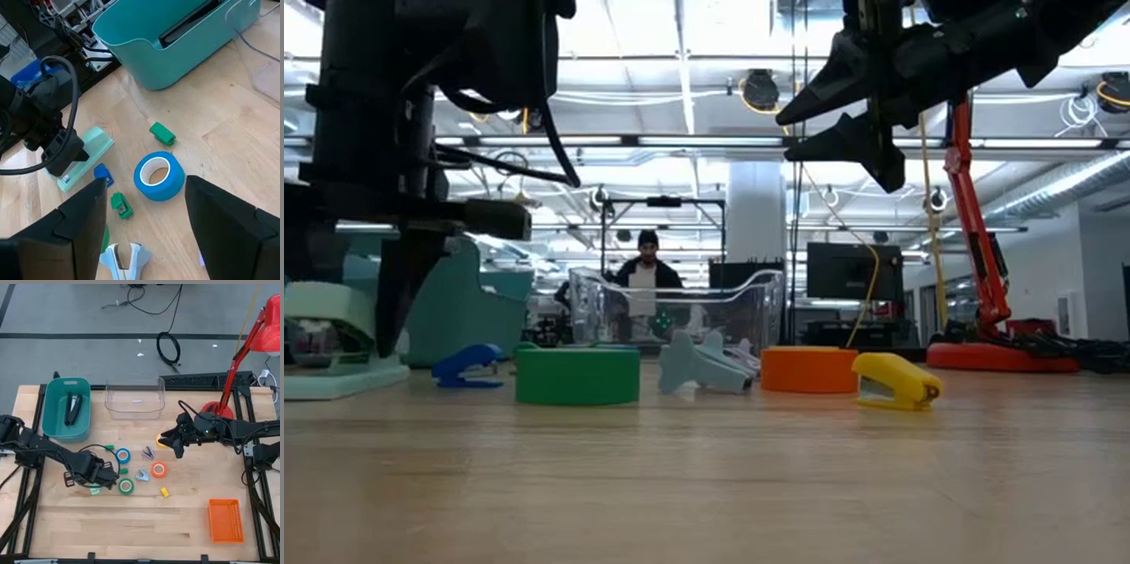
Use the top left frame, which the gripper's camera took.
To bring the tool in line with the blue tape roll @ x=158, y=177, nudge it right.
